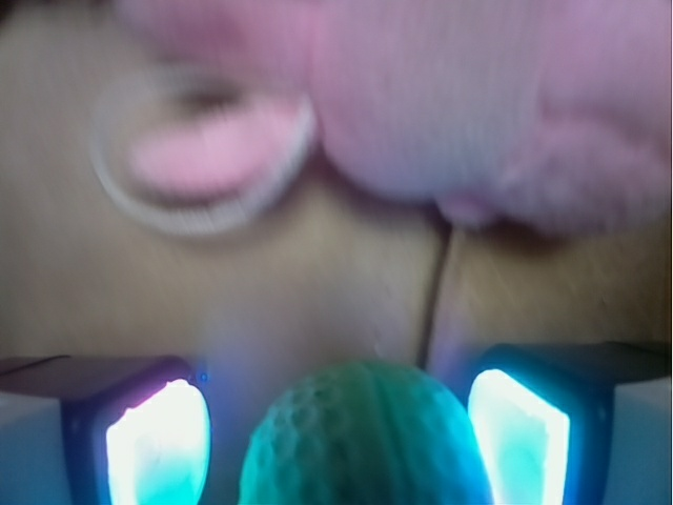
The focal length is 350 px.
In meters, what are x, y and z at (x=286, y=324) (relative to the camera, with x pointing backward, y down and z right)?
(-0.069, 0.013, -0.007)

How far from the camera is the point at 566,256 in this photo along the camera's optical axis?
76 mm

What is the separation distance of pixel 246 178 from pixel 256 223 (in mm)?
12

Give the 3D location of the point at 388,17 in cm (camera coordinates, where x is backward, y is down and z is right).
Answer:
(-4.4, -3.2, 0.9)

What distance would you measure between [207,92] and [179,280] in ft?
0.122

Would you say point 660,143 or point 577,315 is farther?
point 577,315

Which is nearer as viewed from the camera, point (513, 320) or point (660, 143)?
point (660, 143)

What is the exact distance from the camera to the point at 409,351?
7.2cm

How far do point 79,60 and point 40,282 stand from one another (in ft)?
0.149

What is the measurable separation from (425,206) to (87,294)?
7.0 cm

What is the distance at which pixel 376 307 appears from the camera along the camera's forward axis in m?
0.072

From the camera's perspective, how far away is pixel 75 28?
6.6 centimetres

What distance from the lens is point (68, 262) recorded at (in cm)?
6.3

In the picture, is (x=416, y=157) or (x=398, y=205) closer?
(x=416, y=157)

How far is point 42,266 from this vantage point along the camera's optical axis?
6.2 cm

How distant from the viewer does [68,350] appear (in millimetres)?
62

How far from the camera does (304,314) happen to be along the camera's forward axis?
6.9 centimetres

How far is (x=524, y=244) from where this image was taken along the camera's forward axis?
0.076 meters

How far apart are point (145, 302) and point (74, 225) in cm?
2.0

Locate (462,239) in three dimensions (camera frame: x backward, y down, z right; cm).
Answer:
(-7.4, -0.4, 3.1)
